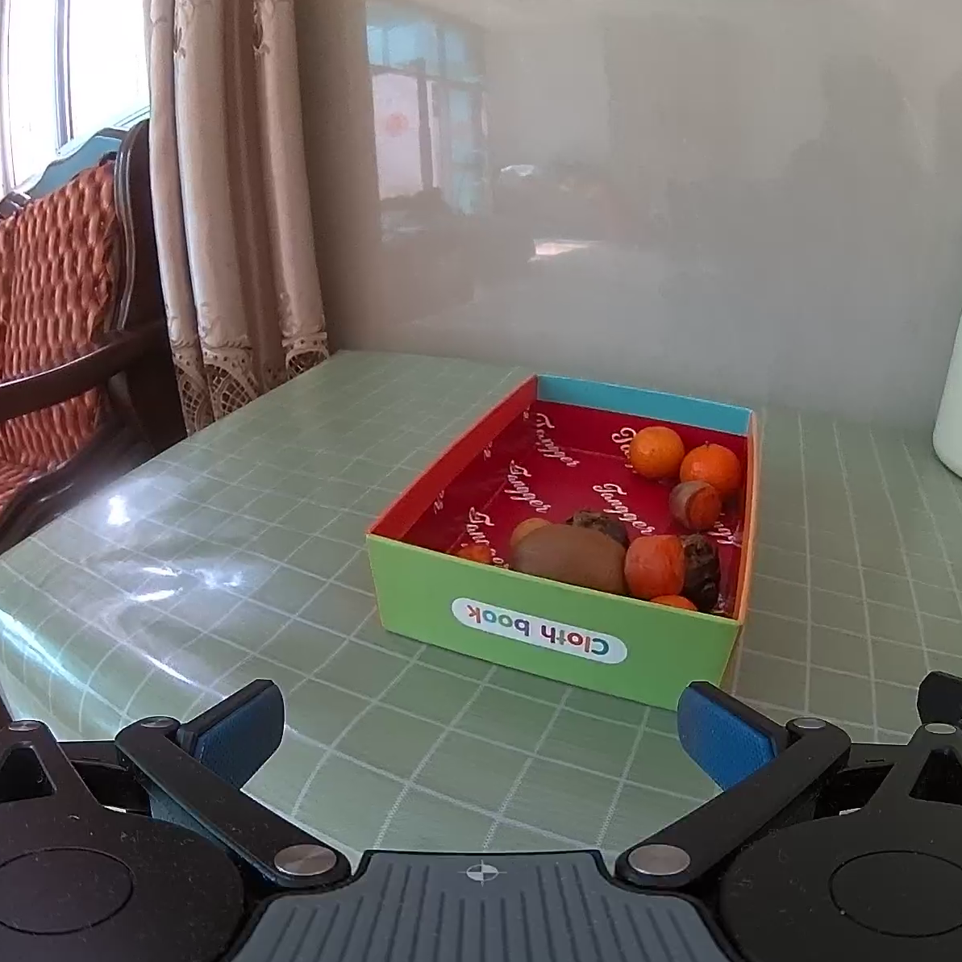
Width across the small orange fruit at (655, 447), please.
Something like 39 mm.
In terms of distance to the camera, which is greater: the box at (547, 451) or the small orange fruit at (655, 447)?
The box is further away.
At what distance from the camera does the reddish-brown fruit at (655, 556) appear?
The camera is 271 mm from the reddish-brown fruit at (655, 556).
